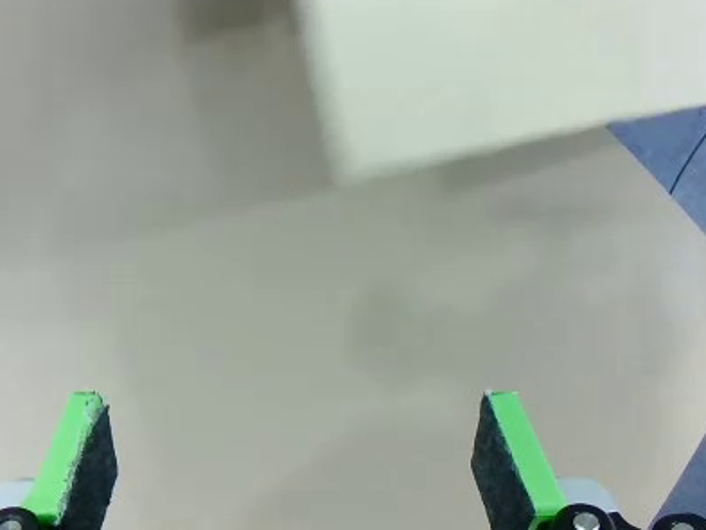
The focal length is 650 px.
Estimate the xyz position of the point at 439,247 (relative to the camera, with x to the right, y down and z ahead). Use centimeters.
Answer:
(5.7, -1.2, 42.4)

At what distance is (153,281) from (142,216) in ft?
0.13

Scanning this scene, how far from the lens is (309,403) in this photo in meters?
0.40

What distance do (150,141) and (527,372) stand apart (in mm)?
291

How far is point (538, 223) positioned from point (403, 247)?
0.334 feet

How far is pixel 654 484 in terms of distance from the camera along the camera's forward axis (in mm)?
445

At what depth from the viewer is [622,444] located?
1.446 feet

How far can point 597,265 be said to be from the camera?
45.1 centimetres

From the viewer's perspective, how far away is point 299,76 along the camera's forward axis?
1.359 ft

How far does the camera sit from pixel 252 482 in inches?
15.03

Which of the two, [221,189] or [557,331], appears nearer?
[221,189]

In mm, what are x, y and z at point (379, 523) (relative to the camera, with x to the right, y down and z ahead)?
(18, 167, 396)

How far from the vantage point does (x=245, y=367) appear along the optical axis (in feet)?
1.27

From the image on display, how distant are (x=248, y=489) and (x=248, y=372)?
73 millimetres

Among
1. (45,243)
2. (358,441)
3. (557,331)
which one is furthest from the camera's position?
(557,331)

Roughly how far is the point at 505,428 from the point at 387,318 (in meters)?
0.29

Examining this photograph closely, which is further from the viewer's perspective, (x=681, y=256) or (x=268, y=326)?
(x=681, y=256)

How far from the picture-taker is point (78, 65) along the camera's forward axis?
1.241 ft

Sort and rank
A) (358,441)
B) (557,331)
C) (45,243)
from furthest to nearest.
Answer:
(557,331), (358,441), (45,243)

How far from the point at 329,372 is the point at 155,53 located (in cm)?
23.3

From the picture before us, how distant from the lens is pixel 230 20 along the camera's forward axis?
408 mm

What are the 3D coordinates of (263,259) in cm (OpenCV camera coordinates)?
(-5.5, -0.3, 39.6)

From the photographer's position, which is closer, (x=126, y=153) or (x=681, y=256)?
(x=126, y=153)
